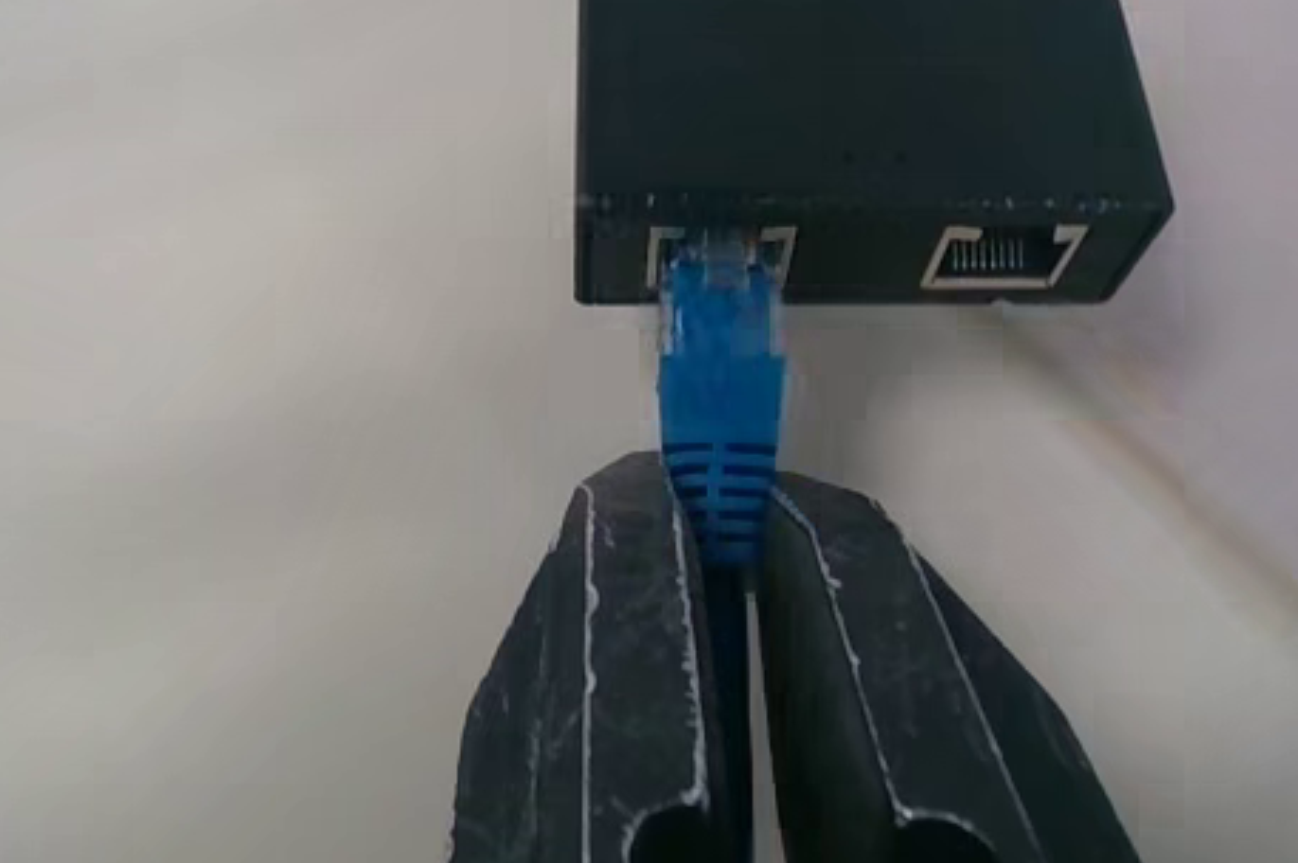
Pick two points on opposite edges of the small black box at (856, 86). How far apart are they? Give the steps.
True size: about 5.3 cm
Endpoints: (580, 86), (1140, 86)
Apparent size = 1140 - 580 = 560 px
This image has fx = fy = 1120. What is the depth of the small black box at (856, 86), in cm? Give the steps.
Depth = focal length * true size / apparent size = 1120 * 5.3 / 560 = 10.6 cm
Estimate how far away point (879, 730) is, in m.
0.06
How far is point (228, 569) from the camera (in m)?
0.12
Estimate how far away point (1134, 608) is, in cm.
12.3
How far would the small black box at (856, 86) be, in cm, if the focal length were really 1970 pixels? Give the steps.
Depth = focal length * true size / apparent size = 1970 * 5.3 / 560 = 18.6 cm
